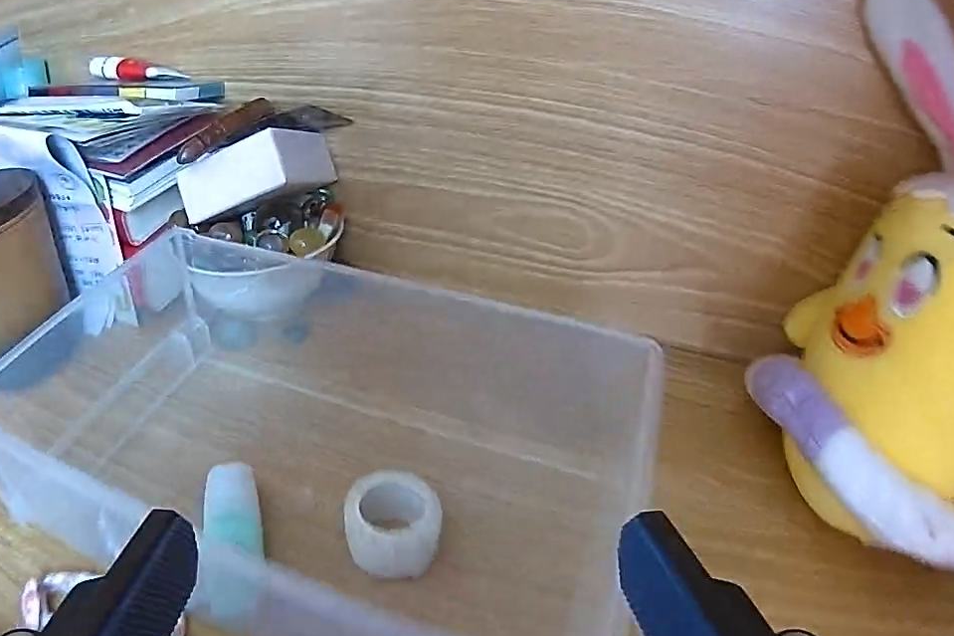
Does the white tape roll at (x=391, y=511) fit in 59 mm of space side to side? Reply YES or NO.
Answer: YES
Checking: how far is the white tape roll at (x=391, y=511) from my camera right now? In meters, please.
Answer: 0.248 m
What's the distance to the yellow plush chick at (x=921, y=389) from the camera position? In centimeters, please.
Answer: 17.8 cm
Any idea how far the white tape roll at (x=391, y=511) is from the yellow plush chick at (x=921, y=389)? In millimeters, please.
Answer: 226 mm
